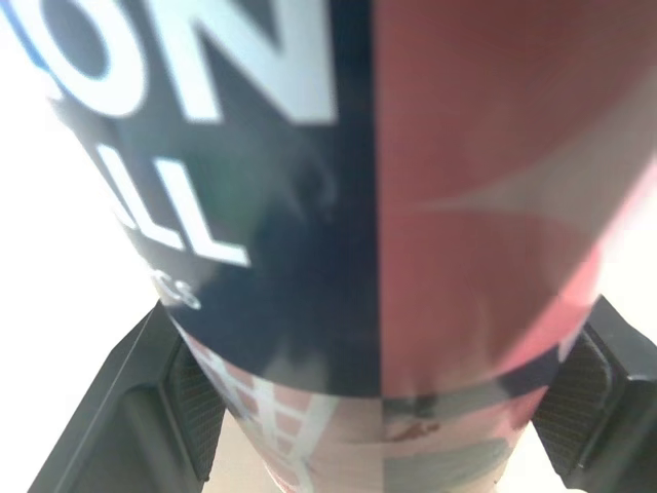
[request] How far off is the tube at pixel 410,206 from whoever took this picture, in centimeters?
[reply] About 4 centimeters from the camera.
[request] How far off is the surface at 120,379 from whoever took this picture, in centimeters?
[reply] About 6 centimeters from the camera.
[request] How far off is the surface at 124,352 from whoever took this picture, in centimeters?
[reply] About 6 centimeters from the camera.
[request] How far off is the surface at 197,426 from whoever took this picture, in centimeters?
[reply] About 6 centimeters from the camera.
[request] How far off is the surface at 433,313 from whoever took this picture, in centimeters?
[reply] About 4 centimeters from the camera.
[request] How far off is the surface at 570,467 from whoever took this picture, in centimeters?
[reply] About 6 centimeters from the camera.
